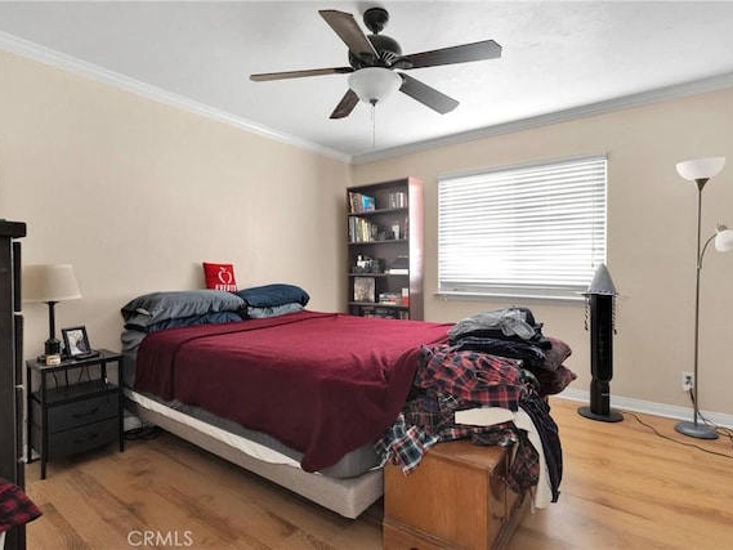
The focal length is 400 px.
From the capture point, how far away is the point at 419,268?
4.27 meters

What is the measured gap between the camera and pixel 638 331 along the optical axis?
325 centimetres

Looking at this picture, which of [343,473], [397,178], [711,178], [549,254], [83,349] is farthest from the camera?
[397,178]

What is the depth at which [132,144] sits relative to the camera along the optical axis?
2.87 m

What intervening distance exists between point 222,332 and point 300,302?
123 centimetres

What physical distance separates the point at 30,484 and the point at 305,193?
3256 millimetres

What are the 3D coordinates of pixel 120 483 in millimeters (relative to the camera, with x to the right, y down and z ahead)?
(-1313, 1112, 2068)

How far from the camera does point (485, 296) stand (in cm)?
395

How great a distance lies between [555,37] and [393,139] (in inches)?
79.9

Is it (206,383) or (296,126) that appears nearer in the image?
(206,383)

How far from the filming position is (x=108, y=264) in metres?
2.75

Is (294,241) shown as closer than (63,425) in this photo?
No

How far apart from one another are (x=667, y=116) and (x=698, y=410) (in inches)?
87.9

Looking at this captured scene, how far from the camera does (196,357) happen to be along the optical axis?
2.16 metres

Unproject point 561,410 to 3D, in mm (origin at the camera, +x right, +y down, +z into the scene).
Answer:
(1577, 1100, 3271)

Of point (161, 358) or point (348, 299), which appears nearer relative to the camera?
point (161, 358)

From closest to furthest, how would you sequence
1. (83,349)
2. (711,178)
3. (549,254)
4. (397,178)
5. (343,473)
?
1. (343,473)
2. (83,349)
3. (711,178)
4. (549,254)
5. (397,178)

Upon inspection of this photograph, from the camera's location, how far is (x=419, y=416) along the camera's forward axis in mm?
1595

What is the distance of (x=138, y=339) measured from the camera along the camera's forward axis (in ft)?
8.70

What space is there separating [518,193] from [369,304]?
1929mm

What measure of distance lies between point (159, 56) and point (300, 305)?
2.19 meters

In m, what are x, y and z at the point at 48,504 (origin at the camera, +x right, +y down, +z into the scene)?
(-1.55, 1.11, 1.88)

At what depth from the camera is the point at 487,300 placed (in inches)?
156
